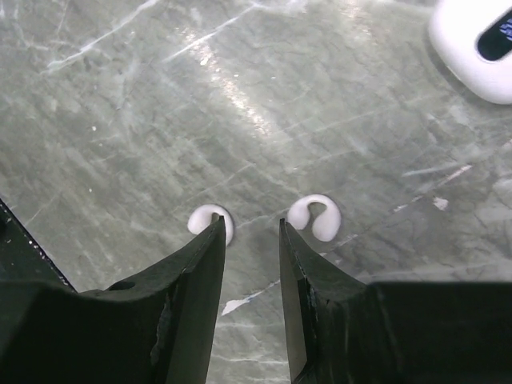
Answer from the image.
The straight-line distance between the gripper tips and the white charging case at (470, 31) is 12 centimeters.
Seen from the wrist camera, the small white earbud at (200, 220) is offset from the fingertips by 3 centimeters left.
